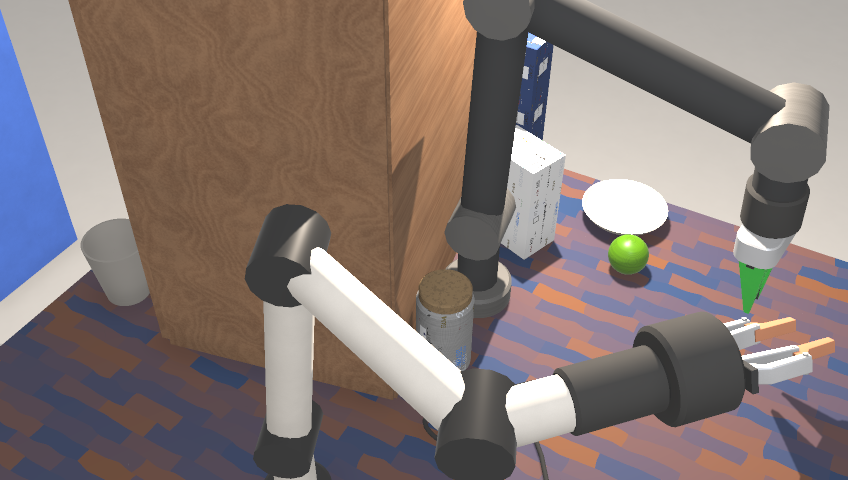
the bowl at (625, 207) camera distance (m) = 1.42
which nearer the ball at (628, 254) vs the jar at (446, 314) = jar
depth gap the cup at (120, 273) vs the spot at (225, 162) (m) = 0.25
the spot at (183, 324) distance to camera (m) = 1.18
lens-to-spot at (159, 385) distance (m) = 1.16
